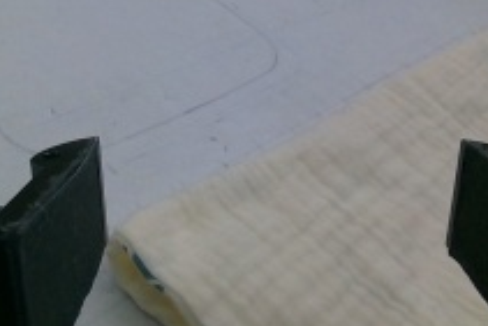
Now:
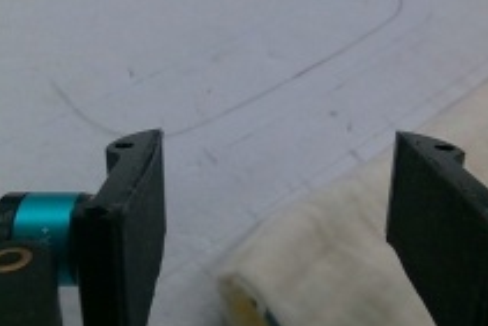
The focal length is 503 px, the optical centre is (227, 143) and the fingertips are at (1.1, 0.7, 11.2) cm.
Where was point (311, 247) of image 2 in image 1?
[176, 220]
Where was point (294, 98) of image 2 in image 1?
[183, 128]
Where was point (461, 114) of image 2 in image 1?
[309, 135]
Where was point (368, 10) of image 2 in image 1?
[249, 66]
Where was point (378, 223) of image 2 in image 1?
[228, 203]
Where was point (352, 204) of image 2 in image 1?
[210, 190]
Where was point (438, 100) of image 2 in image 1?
[297, 128]
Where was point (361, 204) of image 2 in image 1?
[218, 190]
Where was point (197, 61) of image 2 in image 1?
[107, 101]
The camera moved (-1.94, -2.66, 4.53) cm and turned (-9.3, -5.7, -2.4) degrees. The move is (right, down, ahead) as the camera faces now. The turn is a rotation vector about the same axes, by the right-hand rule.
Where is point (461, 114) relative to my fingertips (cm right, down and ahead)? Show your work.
Same point in image 1: (309, 135)
Lens distortion: small
Corrected for the turn = (309, 135) rotated by (9.3, 5.7, 2.4) degrees = (365, 56)
Disparity in x = 365 - 461 = -96 px
Pixels from centre = 365 - 227 = 138 px
Depth = (focal length · move right - pixels from centre · move ahead) / disparity = (503 · (-1.94) - 138 · 4.53) / (-96) = (-975.82 - 625.14) / (-96) = -1600.96 / (-96) = 16.7 cm
Right of the camera = (x - centre x) · depth / focal length = (461 - 227) · 16.7 / 503 = 7.8 cm
Down from the camera = (y - centre y) · depth / focal length = (114 - 143) · 16.7 / 503 = -1.0 cm
Offset = (right, down, depth) - fingertips = (7.8, -1.0, 16.7) - (1.1, 0.7, 11.2) = (6.7, -1.7, 5.5) cm
Would closing now pinch that exact spot? no
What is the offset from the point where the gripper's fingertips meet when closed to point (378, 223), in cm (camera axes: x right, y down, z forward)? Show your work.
Same point in image 1: (228, 203)
Lens distortion: small
Corrected for the turn = (228, 203) rotated by (9.3, 5.7, 2.4) degrees = (277, 122)
Disparity in x = 277 - 378 = -101 px
Pixels from centre = 277 - 227 = 50 px
Depth = (focal length · move right - pixels from centre · move ahead) / disparity = (503 · (-1.94) - 50 · 4.53) / (-101) = (-975.82 - 226.5) / (-101) = -1202.32 / (-101) = 11.9 cm
Right of the camera = (x - centre x) · depth / focal length = (378 - 227) · 11.9 / 503 = 3.6 cm
Down from the camera = (y - centre y) · depth / focal length = (223 - 143) · 11.9 / 503 = 1.9 cm
Offset = (right, down, depth) - fingertips = (3.6, 1.9, 11.9) - (1.1, 0.7, 11.2) = (2.5, 1.2, 0.7) cm
Would closing now pinch that exact spot? maybe
